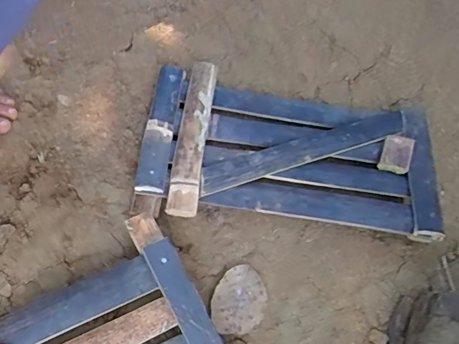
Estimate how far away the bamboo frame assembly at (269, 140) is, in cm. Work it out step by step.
Opposite edges: (142, 137), (433, 163)
Real span ≈ 36.6 cm
Apparent span = √((433 - 142)² + (163 - 137)²) = 292 px
Focal length ≈ 450 px
Depth = focal length × real span / apparent span = 450 × 36.6 / 292 = 56.4 cm
